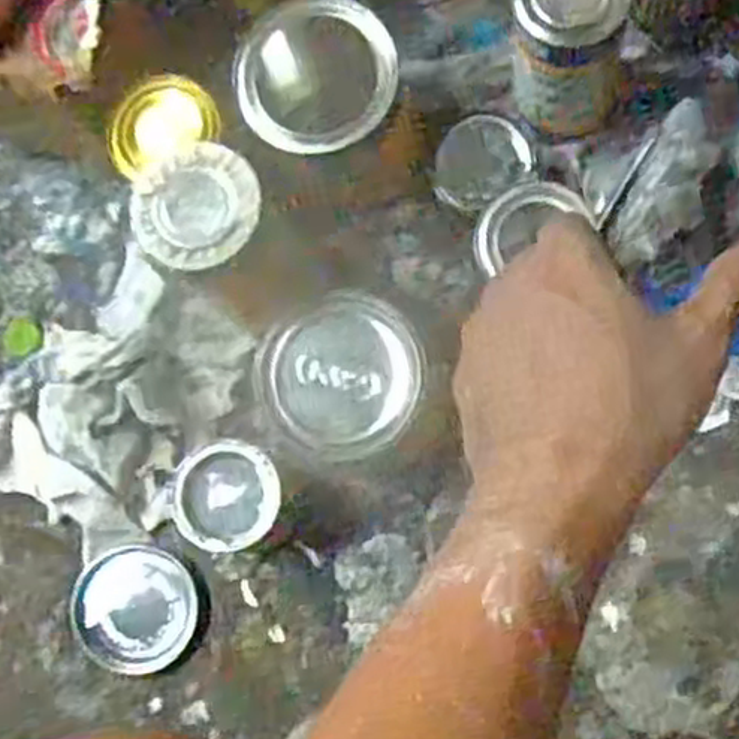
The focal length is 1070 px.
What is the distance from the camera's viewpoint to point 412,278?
79.7 centimetres

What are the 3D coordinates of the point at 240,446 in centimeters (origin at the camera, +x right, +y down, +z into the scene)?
(-8.6, 5.3, 73.3)

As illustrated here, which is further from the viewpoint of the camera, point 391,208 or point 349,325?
point 391,208

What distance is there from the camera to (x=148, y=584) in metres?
0.783

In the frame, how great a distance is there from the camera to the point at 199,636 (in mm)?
779

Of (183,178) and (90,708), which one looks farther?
(90,708)

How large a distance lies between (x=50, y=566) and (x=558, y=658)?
0.586m

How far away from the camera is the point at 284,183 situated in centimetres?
76.0

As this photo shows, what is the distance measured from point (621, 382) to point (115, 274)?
0.550 meters

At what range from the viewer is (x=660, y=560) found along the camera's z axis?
73.3 centimetres

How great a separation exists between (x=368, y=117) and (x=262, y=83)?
0.230 ft

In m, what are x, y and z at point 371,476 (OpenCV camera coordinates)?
(0.002, 0.079, 0.786)

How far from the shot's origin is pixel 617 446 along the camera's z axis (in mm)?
338

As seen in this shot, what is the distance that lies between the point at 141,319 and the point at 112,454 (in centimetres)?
10.1

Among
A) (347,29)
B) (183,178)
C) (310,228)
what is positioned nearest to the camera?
(183,178)

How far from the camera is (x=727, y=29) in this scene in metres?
0.753

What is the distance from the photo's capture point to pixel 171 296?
0.806m

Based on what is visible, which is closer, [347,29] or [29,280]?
[347,29]

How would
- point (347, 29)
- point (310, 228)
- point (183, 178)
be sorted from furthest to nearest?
point (310, 228)
point (347, 29)
point (183, 178)

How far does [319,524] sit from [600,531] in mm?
473

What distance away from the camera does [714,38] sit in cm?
75.6

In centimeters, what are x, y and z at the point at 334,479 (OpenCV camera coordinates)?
(-2.5, 8.1, 78.7)

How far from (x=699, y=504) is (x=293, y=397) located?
29.4 centimetres
